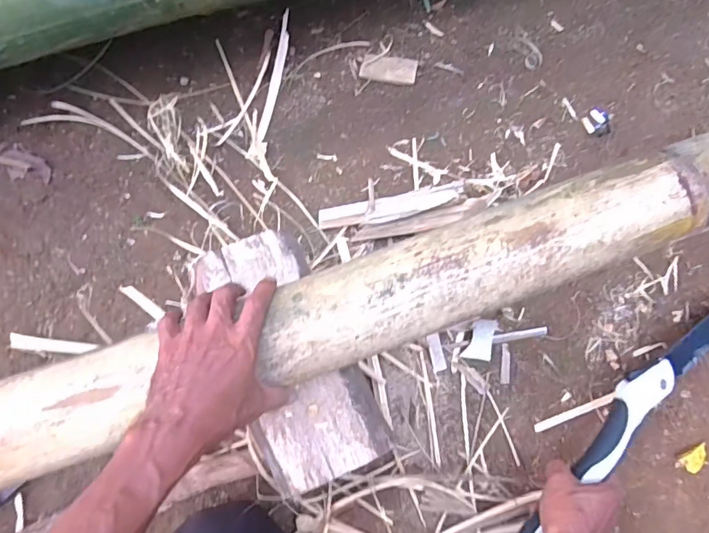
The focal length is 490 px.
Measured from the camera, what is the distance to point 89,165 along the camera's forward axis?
69.6cm

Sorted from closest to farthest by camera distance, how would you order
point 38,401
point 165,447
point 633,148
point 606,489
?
1. point 165,447
2. point 38,401
3. point 606,489
4. point 633,148

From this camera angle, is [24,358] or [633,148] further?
[633,148]

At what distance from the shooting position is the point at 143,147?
702 millimetres

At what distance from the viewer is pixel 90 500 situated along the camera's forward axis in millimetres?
292

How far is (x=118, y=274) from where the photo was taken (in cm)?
65.8

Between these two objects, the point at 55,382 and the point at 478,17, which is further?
the point at 478,17

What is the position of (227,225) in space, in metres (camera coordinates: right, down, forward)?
(-0.175, -0.056, 0.670)

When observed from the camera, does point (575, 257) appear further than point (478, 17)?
No

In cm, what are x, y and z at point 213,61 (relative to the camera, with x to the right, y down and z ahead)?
(-21.7, -31.4, 74.7)

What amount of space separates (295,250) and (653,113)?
57.3cm

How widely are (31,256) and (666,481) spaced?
0.87 m

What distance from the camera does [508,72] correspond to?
0.74 m

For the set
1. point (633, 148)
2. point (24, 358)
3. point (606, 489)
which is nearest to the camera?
point (606, 489)

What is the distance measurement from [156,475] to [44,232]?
1.621ft

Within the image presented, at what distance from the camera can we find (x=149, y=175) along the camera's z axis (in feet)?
2.28

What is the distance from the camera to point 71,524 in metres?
0.28

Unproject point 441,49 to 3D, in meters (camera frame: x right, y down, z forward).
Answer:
(0.135, -0.334, 0.752)

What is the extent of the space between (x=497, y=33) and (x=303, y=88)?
313 mm

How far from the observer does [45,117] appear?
69.7 cm

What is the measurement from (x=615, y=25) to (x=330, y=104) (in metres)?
0.46

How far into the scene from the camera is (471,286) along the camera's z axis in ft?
1.41

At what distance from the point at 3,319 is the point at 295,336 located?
1.530 ft
